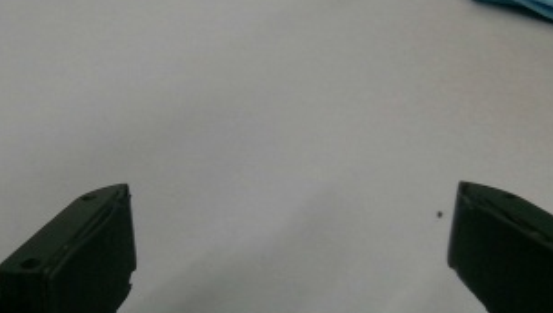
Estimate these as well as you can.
the spot at (515, 302) depth (from camera)	3 inches.
estimated depth of the spot at (53, 306)	2 inches.
the spot at (462, 255) distance from lens	4 inches.
